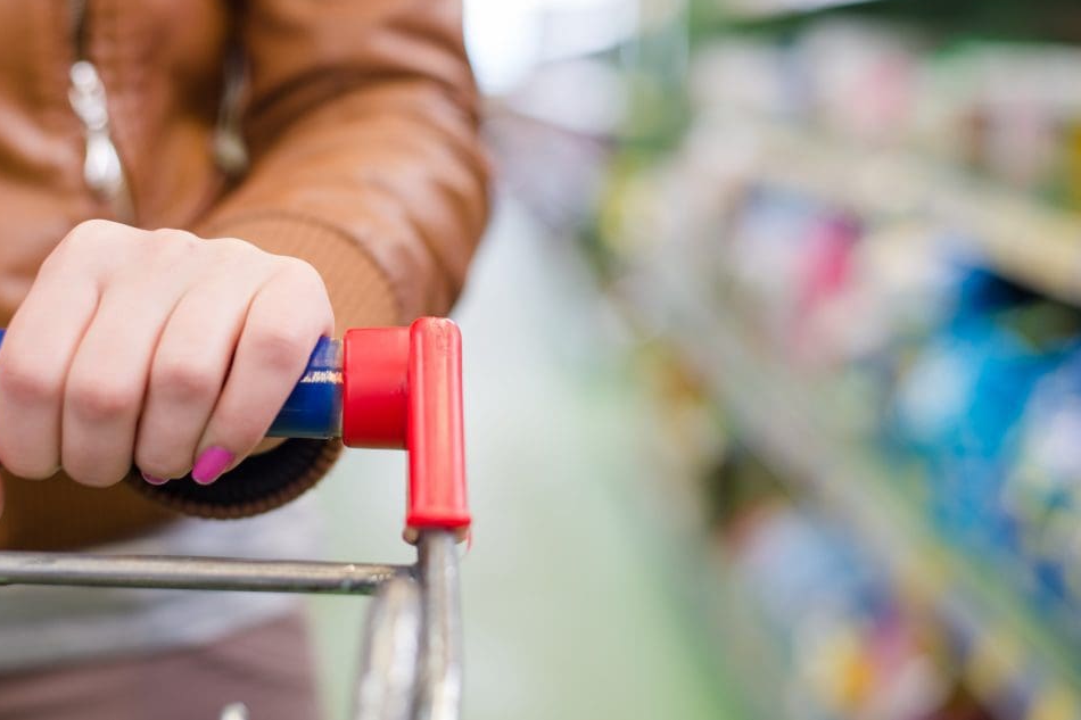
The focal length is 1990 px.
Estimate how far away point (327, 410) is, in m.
0.630
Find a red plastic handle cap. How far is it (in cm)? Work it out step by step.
Location: (435, 427)
Edge pixels: (432, 317), (438, 528)
Apparent size = √((438 − 432)² + (528 − 317)²) = 211 px
Physical size ≈ 6.3 cm
Depth = focal length × physical size ÷ apparent size = 1990 × 6.3 ÷ 211 = 59.4 cm
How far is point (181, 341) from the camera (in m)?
0.604
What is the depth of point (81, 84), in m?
0.890
